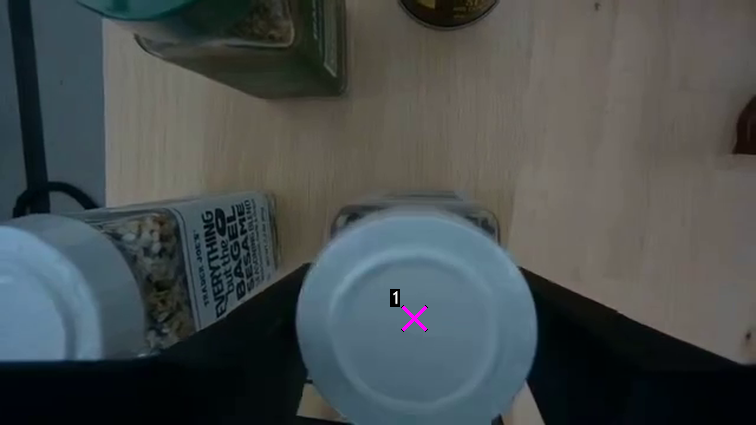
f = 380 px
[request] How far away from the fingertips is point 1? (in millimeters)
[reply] Approximately 39 millimeters.
